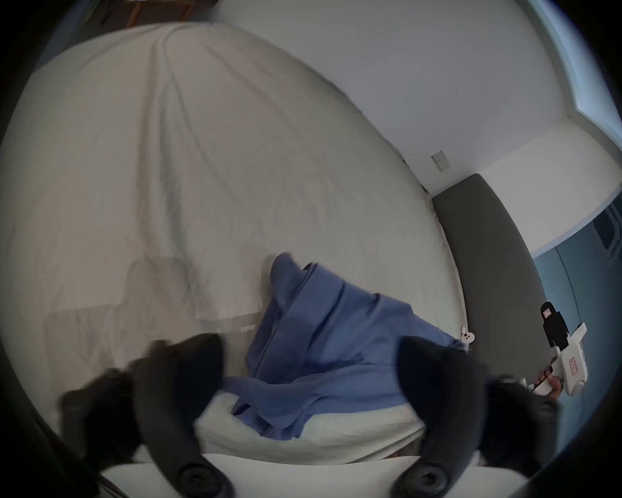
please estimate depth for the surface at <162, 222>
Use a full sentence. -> Measured from the camera, the surface at <162, 222> is 12.5 cm away.
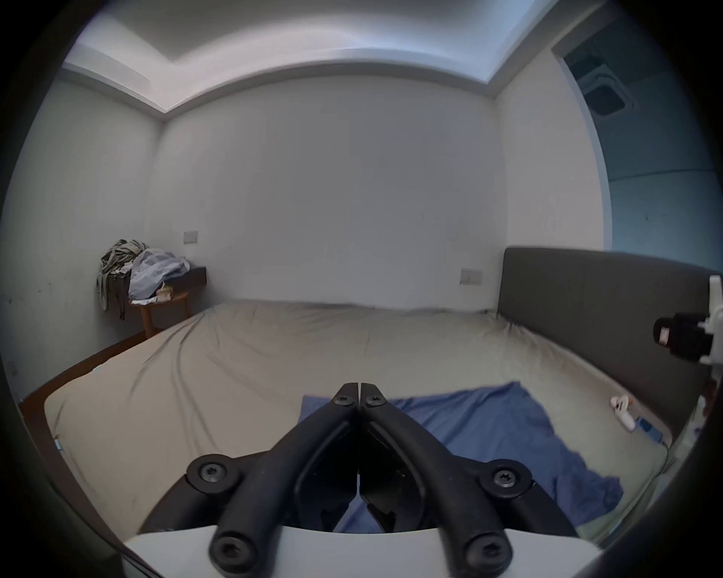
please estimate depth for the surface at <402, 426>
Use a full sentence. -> Measured from the camera, the surface at <402, 426> is 6.8 cm away.
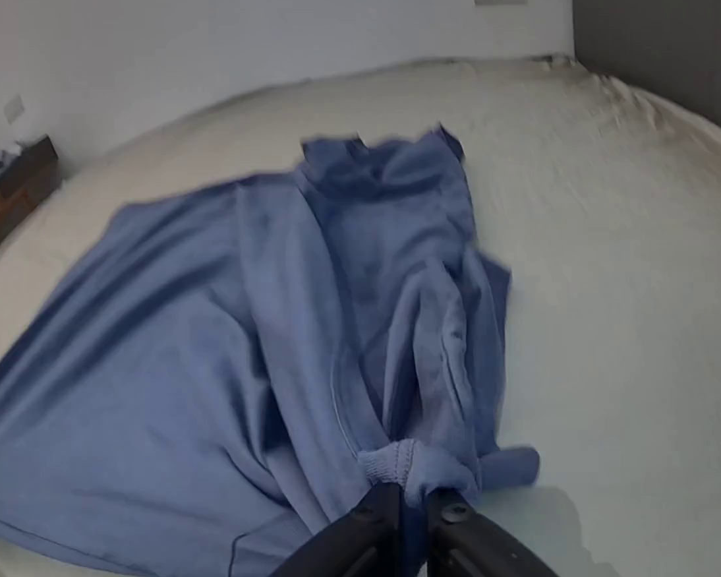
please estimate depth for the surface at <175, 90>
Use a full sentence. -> Measured from the camera, the surface at <175, 90> is 123.4 cm away.
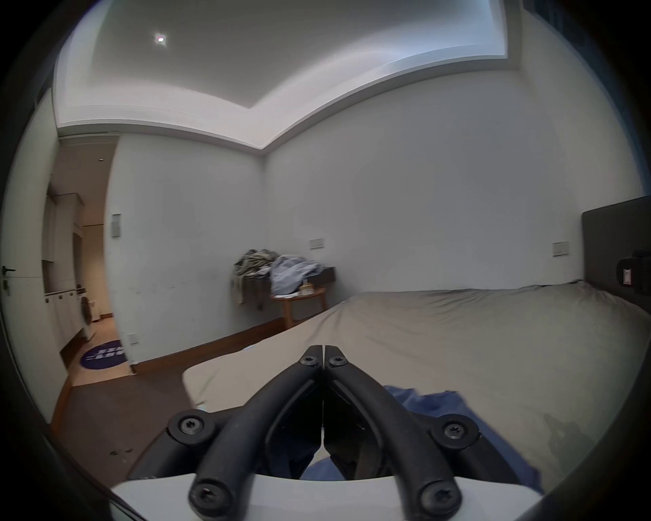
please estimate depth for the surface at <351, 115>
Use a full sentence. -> Measured from the camera, the surface at <351, 115> is 155.5 cm away.
